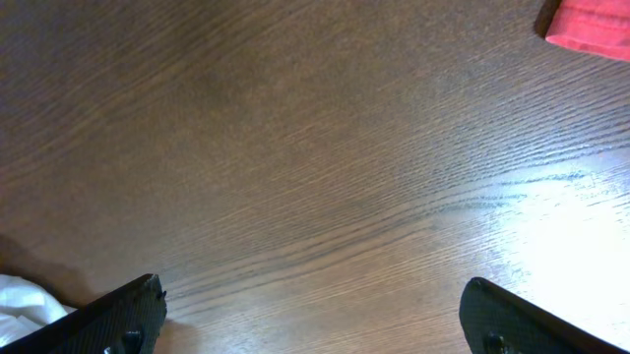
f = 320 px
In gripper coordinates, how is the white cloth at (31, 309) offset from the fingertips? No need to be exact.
Left 11 inches, then down 7 inches, then forward 6 inches
